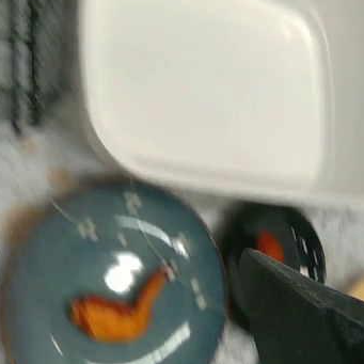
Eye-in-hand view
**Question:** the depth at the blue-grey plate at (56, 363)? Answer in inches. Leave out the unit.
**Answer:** 13

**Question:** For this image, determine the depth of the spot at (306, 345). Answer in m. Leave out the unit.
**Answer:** 0.10

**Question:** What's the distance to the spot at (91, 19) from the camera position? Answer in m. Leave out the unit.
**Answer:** 0.32

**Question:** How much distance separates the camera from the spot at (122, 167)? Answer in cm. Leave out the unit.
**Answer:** 31

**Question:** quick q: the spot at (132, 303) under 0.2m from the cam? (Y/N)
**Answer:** N

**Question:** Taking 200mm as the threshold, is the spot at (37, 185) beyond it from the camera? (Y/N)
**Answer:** Y

